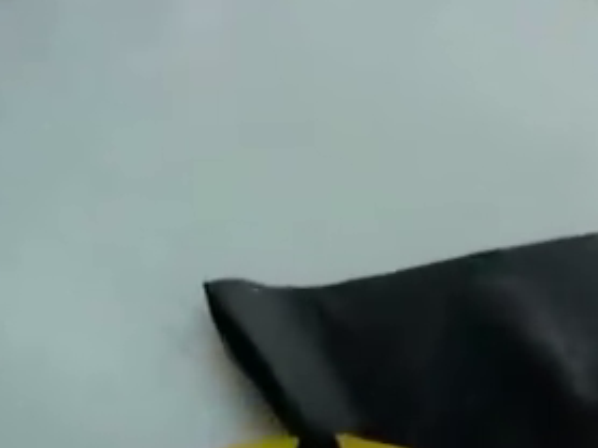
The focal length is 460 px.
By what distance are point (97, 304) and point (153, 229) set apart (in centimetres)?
5.4

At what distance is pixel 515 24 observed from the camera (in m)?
0.497

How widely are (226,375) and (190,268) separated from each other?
62 millimetres

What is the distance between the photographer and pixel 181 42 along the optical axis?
0.406 metres

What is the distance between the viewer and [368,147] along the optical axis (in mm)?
275

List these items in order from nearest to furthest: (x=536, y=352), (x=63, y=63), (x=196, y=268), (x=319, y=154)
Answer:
(x=536, y=352), (x=196, y=268), (x=319, y=154), (x=63, y=63)

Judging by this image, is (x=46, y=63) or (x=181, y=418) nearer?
(x=181, y=418)

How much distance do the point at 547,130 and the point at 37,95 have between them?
42.5cm

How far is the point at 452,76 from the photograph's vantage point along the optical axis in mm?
357

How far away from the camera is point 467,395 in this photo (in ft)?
0.490

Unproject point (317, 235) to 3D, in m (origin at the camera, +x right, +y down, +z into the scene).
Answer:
(0.009, 0.006, 0.226)

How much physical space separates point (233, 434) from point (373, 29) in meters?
0.400

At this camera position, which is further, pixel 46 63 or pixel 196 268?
pixel 46 63

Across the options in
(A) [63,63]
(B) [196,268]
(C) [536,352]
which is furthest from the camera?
(A) [63,63]

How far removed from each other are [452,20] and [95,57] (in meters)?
0.390

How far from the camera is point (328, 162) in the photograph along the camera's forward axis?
264 millimetres

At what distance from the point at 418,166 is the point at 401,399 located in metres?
0.150

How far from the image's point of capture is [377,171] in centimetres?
25.8

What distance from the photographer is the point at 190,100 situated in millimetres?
325

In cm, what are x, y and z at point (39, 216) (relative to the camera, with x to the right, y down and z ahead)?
(-15.3, -0.6, 24.0)

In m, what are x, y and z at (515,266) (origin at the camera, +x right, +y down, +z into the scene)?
(0.098, 0.018, 0.191)

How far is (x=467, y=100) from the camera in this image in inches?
12.82
